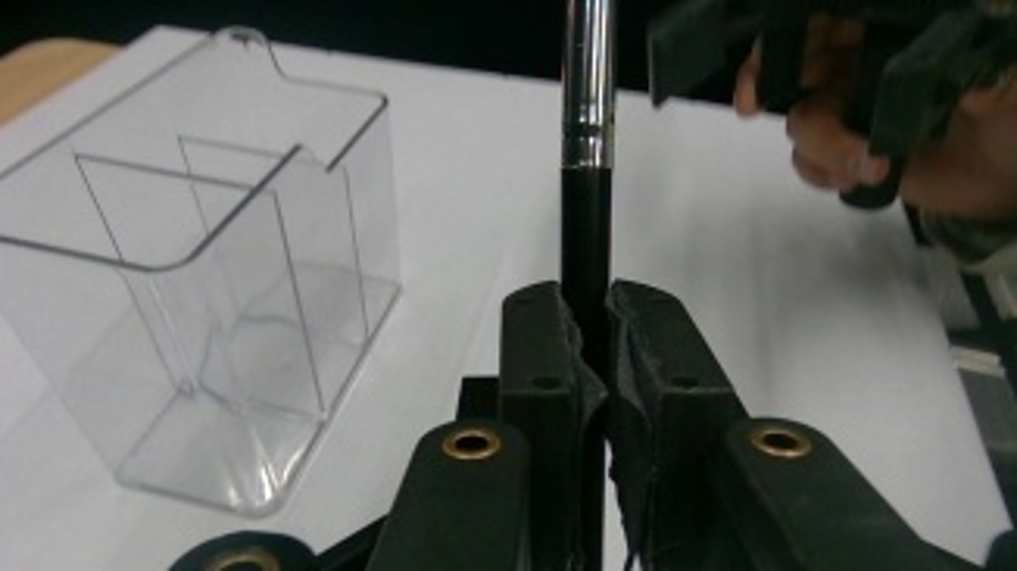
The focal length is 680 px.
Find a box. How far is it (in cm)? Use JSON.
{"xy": [191, 266], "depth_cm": 15.0}
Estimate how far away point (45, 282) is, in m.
0.157
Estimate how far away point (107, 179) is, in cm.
19.6
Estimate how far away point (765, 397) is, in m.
0.276
